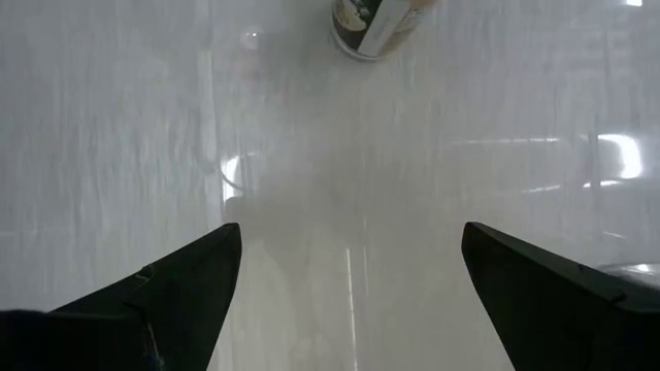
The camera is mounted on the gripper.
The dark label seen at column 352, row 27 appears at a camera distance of twenty-one centimetres.
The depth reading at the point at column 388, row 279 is twenty-six centimetres.
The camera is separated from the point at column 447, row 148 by twenty-six centimetres.
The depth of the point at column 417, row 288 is twenty-six centimetres.
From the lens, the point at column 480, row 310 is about twenty-six centimetres away.
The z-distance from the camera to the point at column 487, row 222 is twenty-six centimetres.
